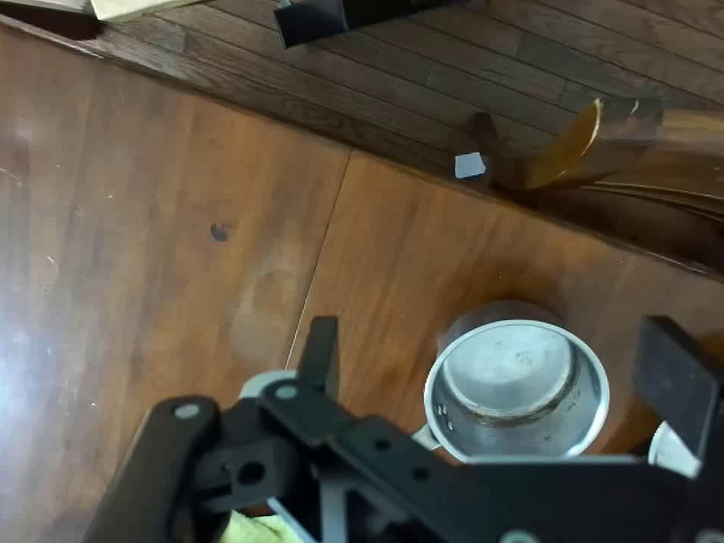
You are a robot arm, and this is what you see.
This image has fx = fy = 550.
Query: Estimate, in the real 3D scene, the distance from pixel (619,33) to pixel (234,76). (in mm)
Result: 837 mm
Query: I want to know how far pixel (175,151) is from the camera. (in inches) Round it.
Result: 20 in
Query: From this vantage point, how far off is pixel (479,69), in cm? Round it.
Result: 120 cm
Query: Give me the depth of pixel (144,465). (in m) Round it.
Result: 0.09 m
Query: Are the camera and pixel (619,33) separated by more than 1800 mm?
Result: Nope
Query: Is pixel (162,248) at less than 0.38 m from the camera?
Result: Nope
